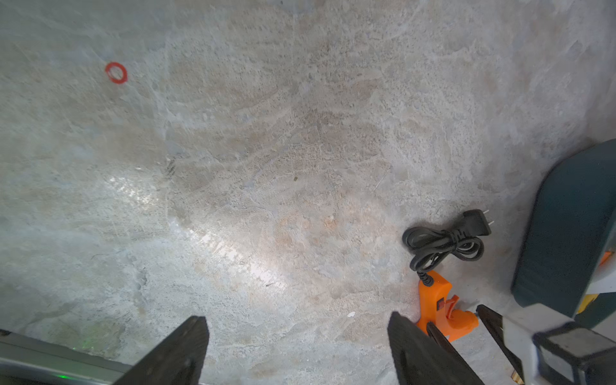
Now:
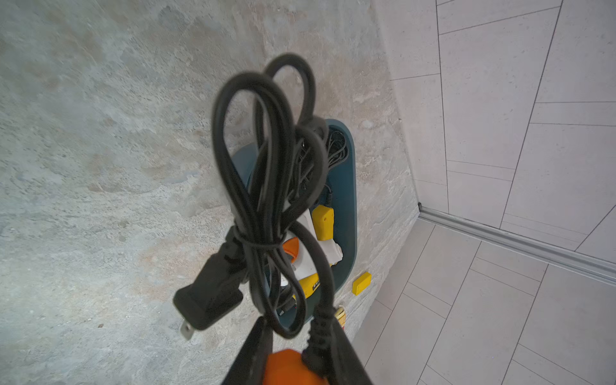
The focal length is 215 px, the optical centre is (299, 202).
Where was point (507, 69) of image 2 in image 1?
out of view
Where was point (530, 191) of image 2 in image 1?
out of view
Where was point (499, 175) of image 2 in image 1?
out of view
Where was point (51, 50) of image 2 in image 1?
[512, 84]
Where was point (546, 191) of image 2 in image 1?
out of view
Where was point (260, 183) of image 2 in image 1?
moved
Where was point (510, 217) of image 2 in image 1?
out of view
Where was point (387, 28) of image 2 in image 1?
out of view
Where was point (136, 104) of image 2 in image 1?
[527, 120]
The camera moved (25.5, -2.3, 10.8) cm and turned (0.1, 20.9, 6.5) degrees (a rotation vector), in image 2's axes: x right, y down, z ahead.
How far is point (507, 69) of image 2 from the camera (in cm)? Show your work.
In image 1: out of view, so can't triangulate
Depth ≈ 30.2 cm
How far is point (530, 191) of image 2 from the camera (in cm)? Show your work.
In image 1: out of view, so can't triangulate
Depth ≈ 42.9 cm
